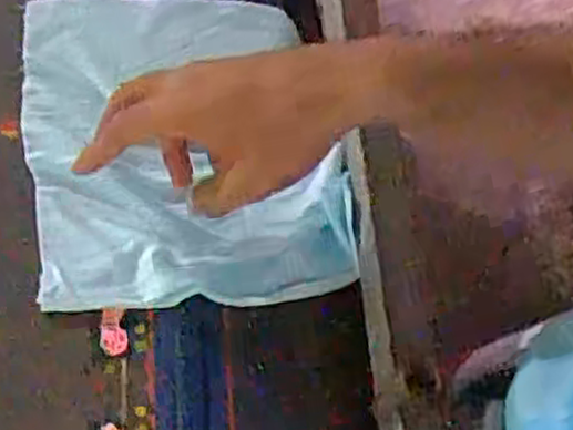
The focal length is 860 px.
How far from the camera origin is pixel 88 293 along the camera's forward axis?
19.87 inches

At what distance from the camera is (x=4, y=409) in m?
0.477

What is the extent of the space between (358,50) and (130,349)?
0.213m

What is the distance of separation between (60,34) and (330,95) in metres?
0.241

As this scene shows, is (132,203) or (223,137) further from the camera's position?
(132,203)

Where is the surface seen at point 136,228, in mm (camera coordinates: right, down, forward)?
(-92, 8, 523)

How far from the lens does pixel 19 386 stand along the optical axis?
484 mm

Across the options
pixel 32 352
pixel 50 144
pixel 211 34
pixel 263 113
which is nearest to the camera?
pixel 263 113

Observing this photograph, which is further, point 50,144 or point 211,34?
point 211,34

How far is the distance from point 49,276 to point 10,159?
0.090 metres

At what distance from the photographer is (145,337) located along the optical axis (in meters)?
0.499

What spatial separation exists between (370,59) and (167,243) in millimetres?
165

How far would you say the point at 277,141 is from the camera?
1.461ft

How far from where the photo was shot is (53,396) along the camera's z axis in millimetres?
483

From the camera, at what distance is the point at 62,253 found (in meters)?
0.514

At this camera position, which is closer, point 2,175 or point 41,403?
point 41,403

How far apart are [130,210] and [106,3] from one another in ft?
0.549

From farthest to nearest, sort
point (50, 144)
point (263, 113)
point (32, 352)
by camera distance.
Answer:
point (50, 144)
point (32, 352)
point (263, 113)

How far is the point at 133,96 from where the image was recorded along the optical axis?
47.7cm

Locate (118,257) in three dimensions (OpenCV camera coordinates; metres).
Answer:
(-0.103, 0.026, 0.514)

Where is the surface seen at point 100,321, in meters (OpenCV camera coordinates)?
(-0.111, 0.064, 0.499)

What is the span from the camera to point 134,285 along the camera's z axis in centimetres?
50.7

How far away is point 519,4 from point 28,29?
1598 millimetres
